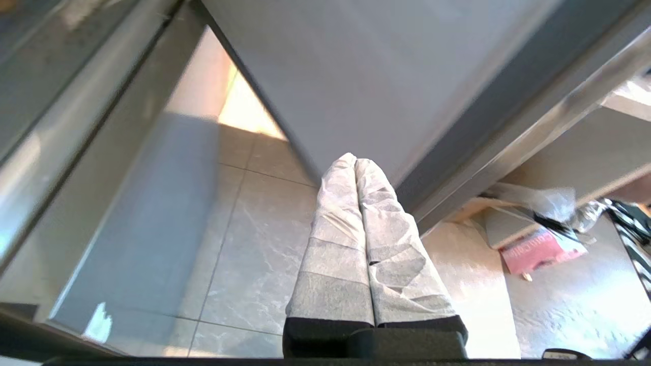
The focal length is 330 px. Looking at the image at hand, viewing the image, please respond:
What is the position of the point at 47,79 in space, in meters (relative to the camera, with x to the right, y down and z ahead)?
(-0.217, -0.083, 0.257)

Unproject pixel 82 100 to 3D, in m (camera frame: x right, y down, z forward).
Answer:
(-0.226, -0.080, 0.306)

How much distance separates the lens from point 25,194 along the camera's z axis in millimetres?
251

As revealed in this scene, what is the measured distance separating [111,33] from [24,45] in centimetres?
12.3

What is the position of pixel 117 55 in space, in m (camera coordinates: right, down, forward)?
(-0.226, -0.142, 0.358)

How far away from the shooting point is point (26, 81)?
0.776 feet

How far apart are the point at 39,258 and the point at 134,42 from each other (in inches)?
10.14

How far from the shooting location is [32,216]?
262 mm

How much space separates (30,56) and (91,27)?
0.09 m

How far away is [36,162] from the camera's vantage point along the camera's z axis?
0.26 metres

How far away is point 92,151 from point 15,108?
10.9 cm

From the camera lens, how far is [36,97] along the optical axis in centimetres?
24.8

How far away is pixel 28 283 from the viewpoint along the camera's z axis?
0.867ft

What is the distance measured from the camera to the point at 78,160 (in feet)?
1.02

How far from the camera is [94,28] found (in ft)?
1.02

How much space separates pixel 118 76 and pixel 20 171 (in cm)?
16.9

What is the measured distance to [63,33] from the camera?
0.887 feet

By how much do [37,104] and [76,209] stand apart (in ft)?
0.36
